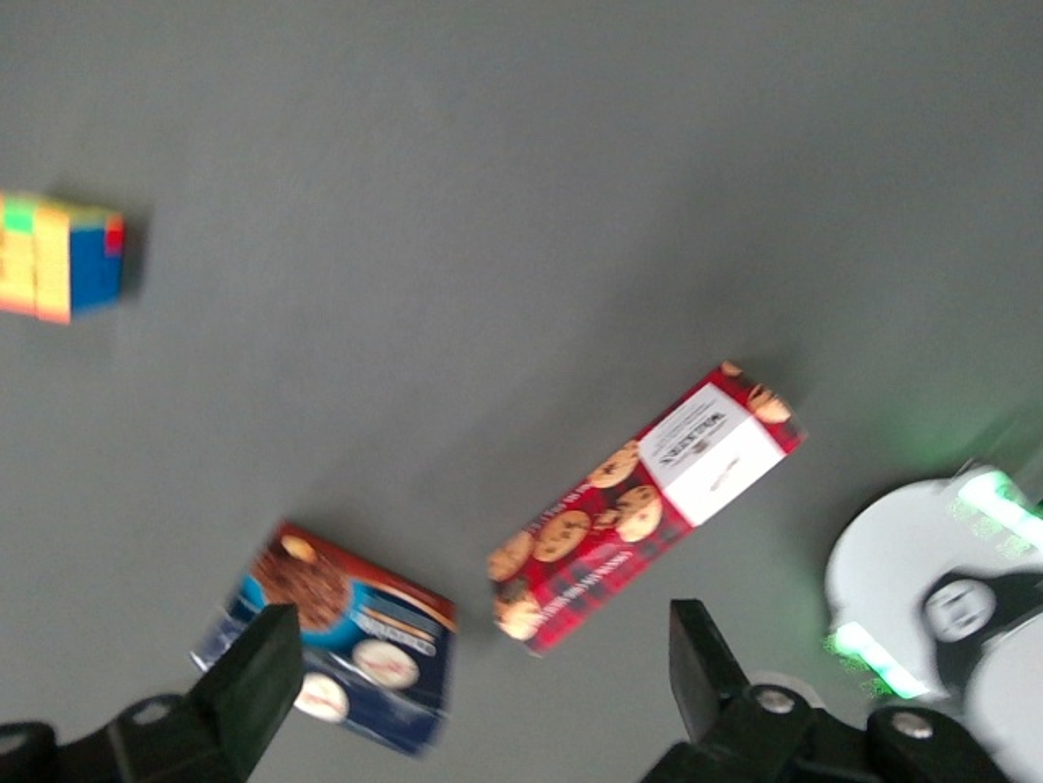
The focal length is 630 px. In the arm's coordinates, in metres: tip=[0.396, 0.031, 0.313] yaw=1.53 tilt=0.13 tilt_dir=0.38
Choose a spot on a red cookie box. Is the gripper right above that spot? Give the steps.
Red cookie box: pixel (647, 509)
Spot straight below the gripper: (483, 351)
Error right in the image ≈ 0.104 m
Error up in the image ≈ -0.089 m
Image right, in the arm's axes = (cos(yaw), sin(yaw)) = (cos(1.53), sin(1.53)) = (0.041, 0.999)
Image up, in the arm's axes = (-sin(yaw), cos(yaw)) = (-0.999, 0.041)
Move = error right × image right + error up × image up = 0.104 × (0.041, 0.999) + (-0.089) × (-0.999, 0.041) = (0.093, 0.100) m
Target = tip + move = (0.396, 0.031) + (0.093, 0.100) = (0.489, 0.131) m
Distance to move = √(0.093² + 0.100²) = 0.137 m
Lined up (within 0.02 m)? 0.137 ≥ 0.02, so no
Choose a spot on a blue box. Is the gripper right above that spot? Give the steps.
Blue box: pixel (334, 633)
Spot straight below the gripper: (483, 351)
Error right in the image ≈ -0.105 m
Error up in the image ≈ -0.171 m
Image right, in the arm's axes = (cos(yaw), sin(yaw)) = (cos(1.53), sin(1.53)) = (0.041, 0.999)
Image up, in the arm's axes = (-sin(yaw), cos(yaw)) = (-0.999, 0.041)
Move = error right × image right + error up × image up = -0.105 × (0.041, 0.999) + (-0.171) × (-0.999, 0.041) = (0.167, -0.112) m
Target = tip + move = (0.396, 0.031) + (0.167, -0.112) = (0.563, -0.081) m
Distance to move = √(0.167² + (-0.112)²) = 0.201 m
Lined up (within 0.02 m)? 0.201 ≥ 0.02, so no
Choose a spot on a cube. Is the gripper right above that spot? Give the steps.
Cube: pixel (59, 256)
Spot straight below the gripper: (483, 351)
Error right in the image ≈ -0.254 m
Error up in the image ≈ 0.075 m
Image right, in the arm's axes = (cos(yaw), sin(yaw)) = (cos(1.53), sin(1.53)) = (0.041, 0.999)
Image up, in the arm's axes = (-sin(yaw), cos(yaw)) = (-0.999, 0.041)
Move = error right × image right + error up × image up = -0.254 × (0.041, 0.999) + 0.075 × (-0.999, 0.041) = (-0.085, -0.251) m
Target = tip + move = (0.396, 0.031) + (-0.085, -0.251) = (0.311, -0.220) m
Distance to move = √((-0.085)² + (-0.251)²) = 0.265 m
Lined up (within 0.02 m)? 0.265 ≥ 0.02, so no
